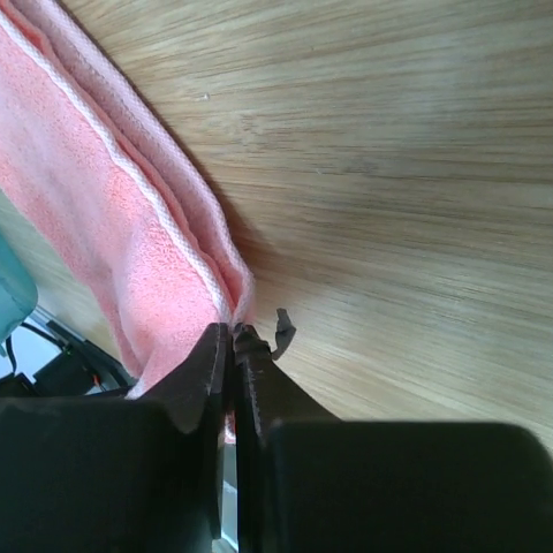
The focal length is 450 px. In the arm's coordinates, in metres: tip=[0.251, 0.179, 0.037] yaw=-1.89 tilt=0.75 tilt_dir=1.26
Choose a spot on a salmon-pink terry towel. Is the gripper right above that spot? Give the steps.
Salmon-pink terry towel: at (4, 74)
Going straight down, the gripper lands at: (253, 311)
Error right in the picture: about -0.122 m
Error up in the picture: about 0.044 m
Picture right, in the arm's axes = (cos(yaw), sin(yaw)) = (cos(-1.89), sin(-1.89)) = (-0.314, -0.949)
Picture up, in the arm's axes = (-sin(yaw), cos(yaw)) = (0.949, -0.314)
Move = error right * picture right + error up * picture up = -0.122 * (-0.314, -0.949) + 0.044 * (0.949, -0.314) = (0.080, 0.102) m
Goal = tip + move = (0.251, 0.179) + (0.080, 0.102) = (0.331, 0.281) m
Length of the move = sqrt(0.080^2 + 0.102^2) = 0.130 m
Lined up (within 0.02 m)? 0.130 >= 0.02, so no
